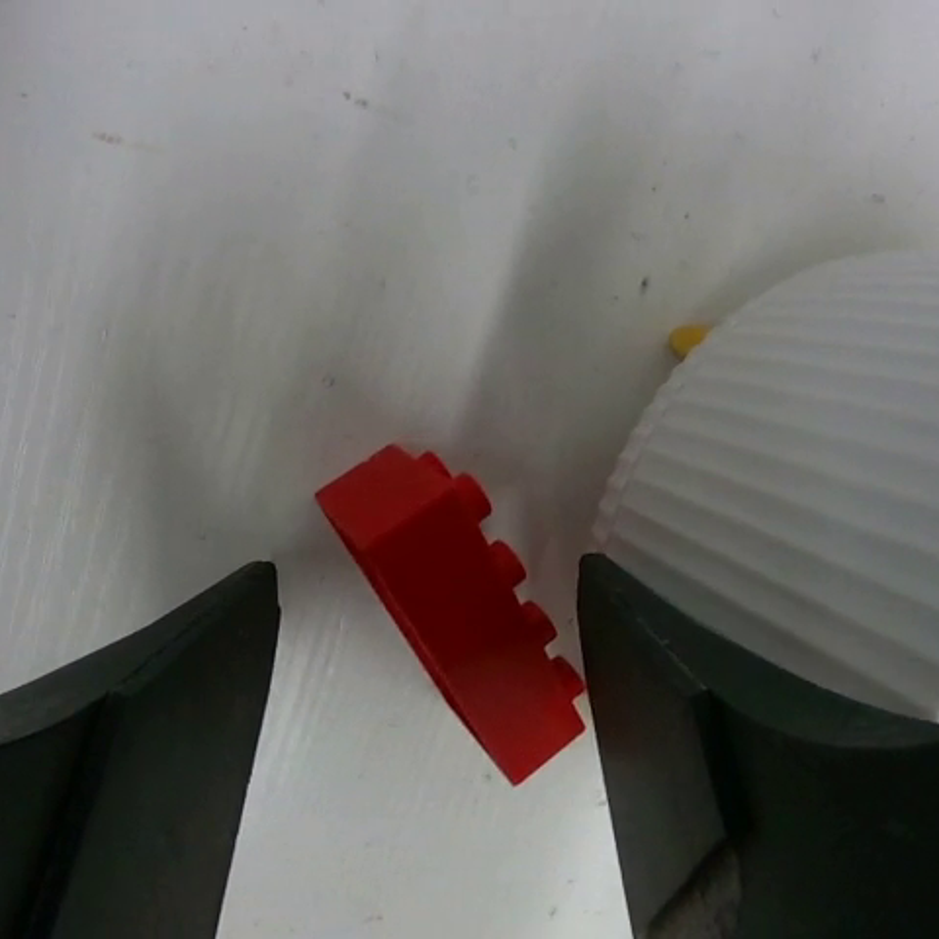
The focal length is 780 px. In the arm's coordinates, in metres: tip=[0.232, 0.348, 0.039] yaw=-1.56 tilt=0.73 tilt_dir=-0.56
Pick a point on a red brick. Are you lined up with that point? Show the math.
Red brick: at (452, 609)
Going straight down, the gripper lands at: (426, 575)
Error right in the picture ≈ -0.001 m
Error up in the picture ≈ -0.001 m
Picture right, in the arm's axes = (cos(yaw), sin(yaw)) = (cos(-1.56), sin(-1.56)) = (0.011, -1.000)
Picture up, in the arm's axes = (-sin(yaw), cos(yaw)) = (1.000, 0.011)
Move = error right × picture right + error up × picture up = -0.001 × (0.011, -1.000) + (-0.001) × (1.000, 0.011) = (-0.001, 0.001) m
Target = tip + move = (0.232, 0.348) + (-0.001, 0.001) = (0.231, 0.349) m
Distance to move = √((-0.001)² + 0.001²) = 0.001 m
Lined up (within 0.02 m)? 0.001 < 0.02, so yes
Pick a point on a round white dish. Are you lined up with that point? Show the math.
Round white dish: at (863, 529)
Going straight down, the gripper lands at: (426, 575)
Error right in the picture ≈ 0.036 m
Error up in the picture ≈ 0.024 m
Picture right, in the arm's axes = (cos(yaw), sin(yaw)) = (cos(-1.56), sin(-1.56)) = (0.011, -1.000)
Picture up, in the arm's axes = (-sin(yaw), cos(yaw)) = (1.000, 0.011)
Move = error right × picture right + error up × picture up = 0.036 × (0.011, -1.000) + 0.024 × (1.000, 0.011) = (0.024, -0.036) m
Target = tip + move = (0.232, 0.348) + (0.024, -0.036) = (0.256, 0.312) m
Distance to move = √(0.024² + (-0.036)²) = 0.043 m
Lined up (within 0.02 m)? 0.043 ≥ 0.02, so no
